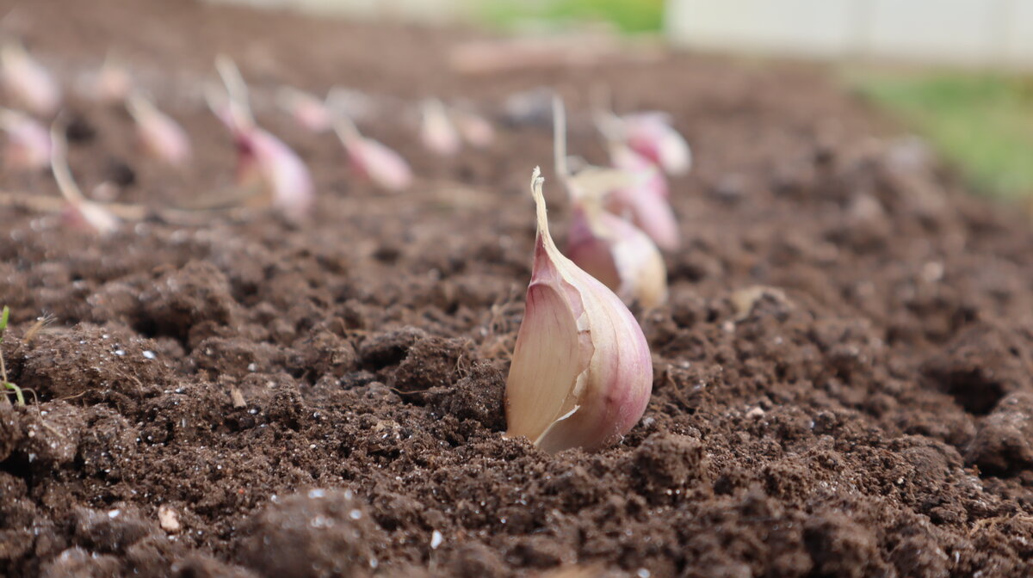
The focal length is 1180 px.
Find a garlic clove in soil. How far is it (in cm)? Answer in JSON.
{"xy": [574, 356], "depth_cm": 18.3}
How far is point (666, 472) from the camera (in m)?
0.174
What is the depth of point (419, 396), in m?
0.204
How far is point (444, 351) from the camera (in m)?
0.207
